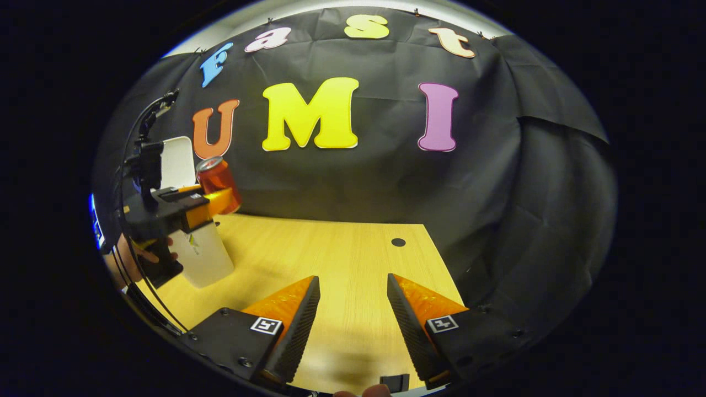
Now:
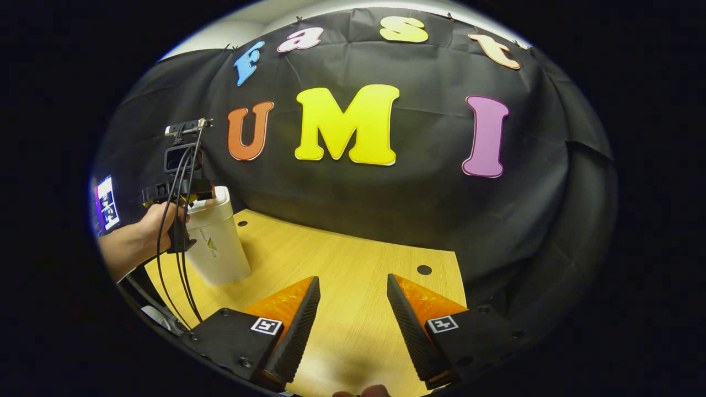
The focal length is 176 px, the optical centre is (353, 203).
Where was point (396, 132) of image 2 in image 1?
[357, 118]
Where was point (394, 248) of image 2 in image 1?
[366, 227]
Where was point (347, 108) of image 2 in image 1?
[311, 100]
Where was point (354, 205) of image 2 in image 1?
[322, 189]
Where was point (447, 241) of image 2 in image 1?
[414, 214]
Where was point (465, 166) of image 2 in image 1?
[421, 143]
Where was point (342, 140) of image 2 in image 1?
[307, 129]
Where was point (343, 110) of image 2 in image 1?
[307, 102]
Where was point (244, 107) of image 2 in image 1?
[209, 107]
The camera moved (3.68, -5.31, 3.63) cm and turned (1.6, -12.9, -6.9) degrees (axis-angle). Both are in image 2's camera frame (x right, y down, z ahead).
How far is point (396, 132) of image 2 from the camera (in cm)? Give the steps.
Match in image 1: (357, 118)
Lens distortion: too large to triangulate
Depth ≈ 47.0 cm
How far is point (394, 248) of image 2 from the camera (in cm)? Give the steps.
Match in image 1: (366, 227)
Lens distortion: too large to triangulate
Depth ≈ 65.3 cm
